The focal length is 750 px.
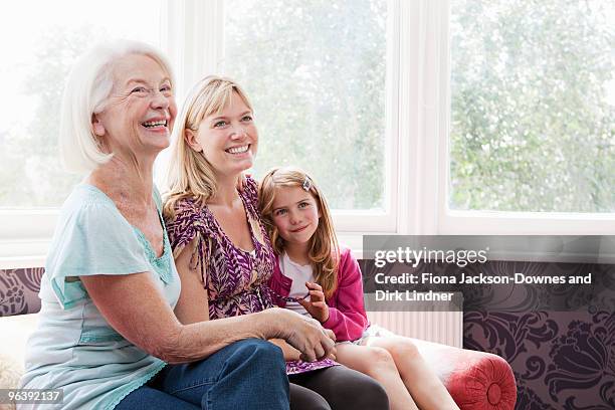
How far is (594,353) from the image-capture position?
311 cm

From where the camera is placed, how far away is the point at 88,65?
1636mm

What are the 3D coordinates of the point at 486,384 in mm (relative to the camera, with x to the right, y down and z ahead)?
(522, 522, 2193)

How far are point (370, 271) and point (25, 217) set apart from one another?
137 cm

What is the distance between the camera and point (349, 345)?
2.19m

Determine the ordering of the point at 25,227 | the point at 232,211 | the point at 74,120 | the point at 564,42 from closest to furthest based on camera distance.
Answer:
1. the point at 74,120
2. the point at 232,211
3. the point at 25,227
4. the point at 564,42

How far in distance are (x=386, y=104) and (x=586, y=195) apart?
36.6 inches

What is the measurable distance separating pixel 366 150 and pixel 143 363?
1.78 m

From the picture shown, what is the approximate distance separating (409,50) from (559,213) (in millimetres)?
936

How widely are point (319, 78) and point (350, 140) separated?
291 millimetres

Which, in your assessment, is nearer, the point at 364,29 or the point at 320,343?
the point at 320,343

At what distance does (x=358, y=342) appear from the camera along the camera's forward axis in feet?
7.47

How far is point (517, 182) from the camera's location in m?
3.22

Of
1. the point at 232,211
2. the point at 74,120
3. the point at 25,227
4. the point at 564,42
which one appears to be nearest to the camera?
the point at 74,120

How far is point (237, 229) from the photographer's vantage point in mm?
2035

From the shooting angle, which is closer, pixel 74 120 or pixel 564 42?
pixel 74 120

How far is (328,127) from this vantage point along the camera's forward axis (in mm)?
3195

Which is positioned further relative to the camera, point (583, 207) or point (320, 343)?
point (583, 207)

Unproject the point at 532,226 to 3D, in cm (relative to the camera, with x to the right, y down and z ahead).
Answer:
(93, 9, 313)

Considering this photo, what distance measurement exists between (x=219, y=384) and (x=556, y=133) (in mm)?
2201

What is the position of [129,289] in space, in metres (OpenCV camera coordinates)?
(-0.36, 0.17, 1.52)

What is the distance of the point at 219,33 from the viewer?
3.03m

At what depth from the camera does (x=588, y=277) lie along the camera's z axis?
3.12 m
